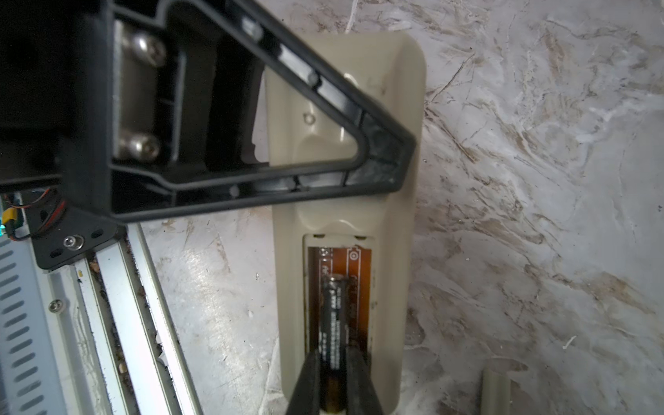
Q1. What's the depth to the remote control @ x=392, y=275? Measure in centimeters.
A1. 8.7 centimeters

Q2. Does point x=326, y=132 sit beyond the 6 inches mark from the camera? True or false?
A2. false

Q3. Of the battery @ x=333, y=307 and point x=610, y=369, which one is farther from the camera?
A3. point x=610, y=369

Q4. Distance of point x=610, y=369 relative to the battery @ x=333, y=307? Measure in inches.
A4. 12.1 inches

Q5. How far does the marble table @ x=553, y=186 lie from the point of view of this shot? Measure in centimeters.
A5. 28.3 centimeters

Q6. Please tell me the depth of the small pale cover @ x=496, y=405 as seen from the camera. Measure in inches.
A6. 8.6 inches

